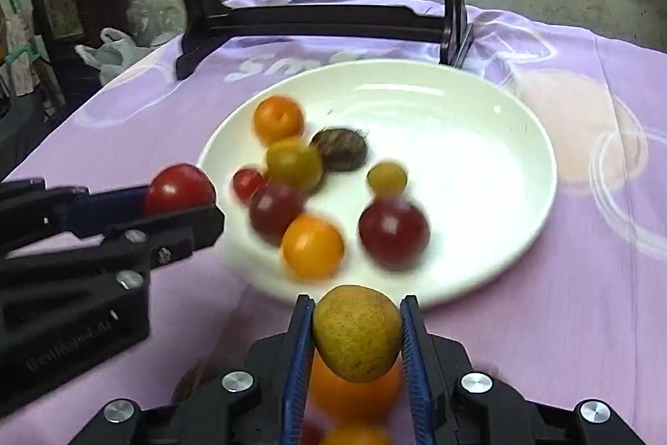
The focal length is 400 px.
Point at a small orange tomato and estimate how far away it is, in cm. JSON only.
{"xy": [310, 246], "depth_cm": 21.4}
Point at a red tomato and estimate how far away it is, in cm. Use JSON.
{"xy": [178, 188], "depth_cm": 15.1}
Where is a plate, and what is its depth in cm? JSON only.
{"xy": [476, 153], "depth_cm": 29.7}
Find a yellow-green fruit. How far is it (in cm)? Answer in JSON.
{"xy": [357, 327], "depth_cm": 10.2}
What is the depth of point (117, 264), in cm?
9.8
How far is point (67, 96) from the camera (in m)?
1.502
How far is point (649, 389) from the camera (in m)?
0.159
